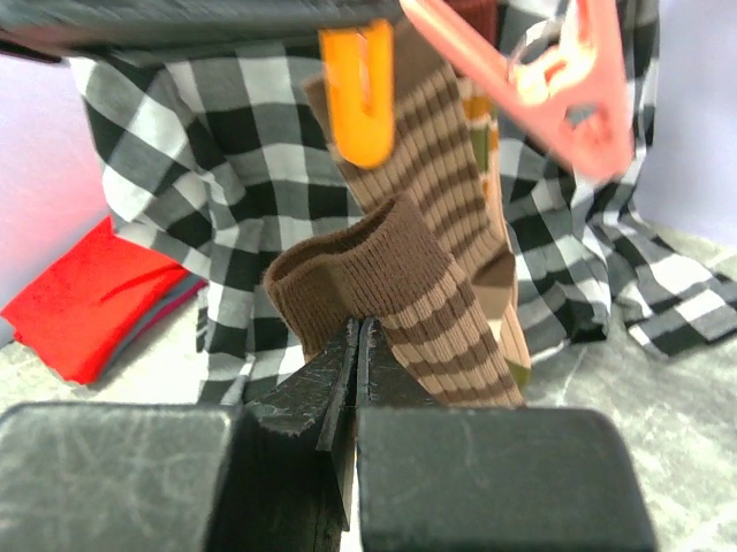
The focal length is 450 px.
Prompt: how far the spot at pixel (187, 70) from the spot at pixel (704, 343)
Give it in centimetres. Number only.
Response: 48.7

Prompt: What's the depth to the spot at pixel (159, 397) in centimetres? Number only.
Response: 48.6

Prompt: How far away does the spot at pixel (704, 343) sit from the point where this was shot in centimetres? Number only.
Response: 38.4

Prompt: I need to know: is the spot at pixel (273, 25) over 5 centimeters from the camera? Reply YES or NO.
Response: YES

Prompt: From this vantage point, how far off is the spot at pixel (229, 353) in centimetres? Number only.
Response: 47.3

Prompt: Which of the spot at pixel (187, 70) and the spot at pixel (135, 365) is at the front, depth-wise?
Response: spot at pixel (187, 70)

